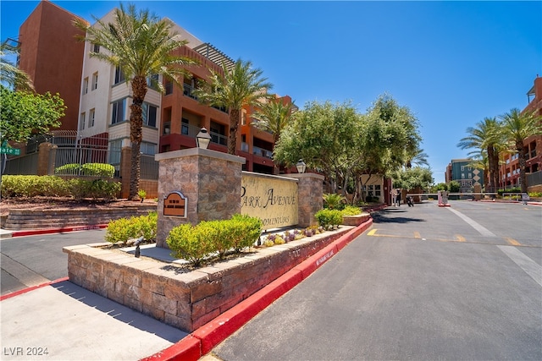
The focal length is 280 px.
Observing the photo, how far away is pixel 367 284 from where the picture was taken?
552 centimetres

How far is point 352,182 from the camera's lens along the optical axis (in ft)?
120

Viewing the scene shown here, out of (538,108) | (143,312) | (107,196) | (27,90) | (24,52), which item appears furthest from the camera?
(538,108)

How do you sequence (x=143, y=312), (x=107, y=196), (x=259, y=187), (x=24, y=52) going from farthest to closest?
(x=24, y=52)
(x=107, y=196)
(x=259, y=187)
(x=143, y=312)

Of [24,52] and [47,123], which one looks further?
[24,52]

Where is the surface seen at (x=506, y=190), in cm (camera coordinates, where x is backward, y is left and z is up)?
(-3909, -3279, -141)

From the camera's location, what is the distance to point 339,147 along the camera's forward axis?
18453mm

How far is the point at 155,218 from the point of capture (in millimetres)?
6539

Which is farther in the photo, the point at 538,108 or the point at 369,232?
the point at 538,108

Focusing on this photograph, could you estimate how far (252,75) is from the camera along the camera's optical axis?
22.2 metres

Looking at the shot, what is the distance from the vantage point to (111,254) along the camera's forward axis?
16.2 ft

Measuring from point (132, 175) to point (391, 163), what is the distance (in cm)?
1864

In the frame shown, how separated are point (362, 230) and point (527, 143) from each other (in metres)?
46.8

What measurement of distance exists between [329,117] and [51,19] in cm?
2570

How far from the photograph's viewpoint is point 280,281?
5.09 metres

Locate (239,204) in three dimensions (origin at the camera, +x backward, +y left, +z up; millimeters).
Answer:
(-6492, 733, -548)

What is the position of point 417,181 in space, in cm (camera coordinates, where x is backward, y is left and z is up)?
(-5416, -2814, -16)

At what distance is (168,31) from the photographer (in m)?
16.3

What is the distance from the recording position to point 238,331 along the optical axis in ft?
12.3

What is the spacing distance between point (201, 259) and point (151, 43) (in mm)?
15381

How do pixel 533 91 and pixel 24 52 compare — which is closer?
pixel 24 52

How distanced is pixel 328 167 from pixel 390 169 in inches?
273

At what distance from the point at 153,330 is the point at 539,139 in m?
50.1
